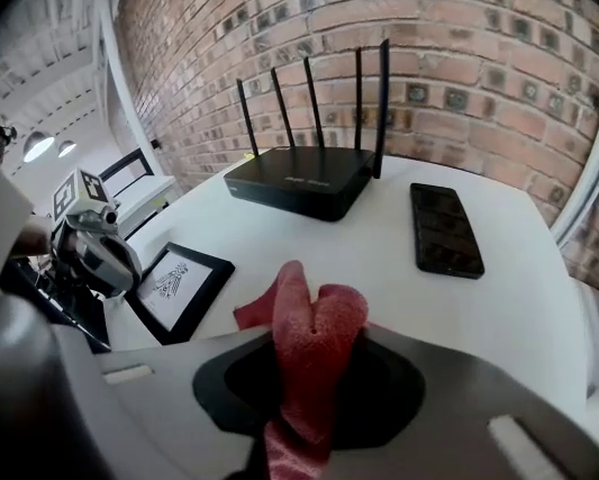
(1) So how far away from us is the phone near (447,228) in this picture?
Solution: 16.2 centimeters
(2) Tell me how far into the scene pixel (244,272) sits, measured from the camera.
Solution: 19.4 centimeters
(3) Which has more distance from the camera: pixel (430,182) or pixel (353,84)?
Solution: pixel (353,84)
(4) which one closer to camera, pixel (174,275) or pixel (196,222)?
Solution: pixel (174,275)
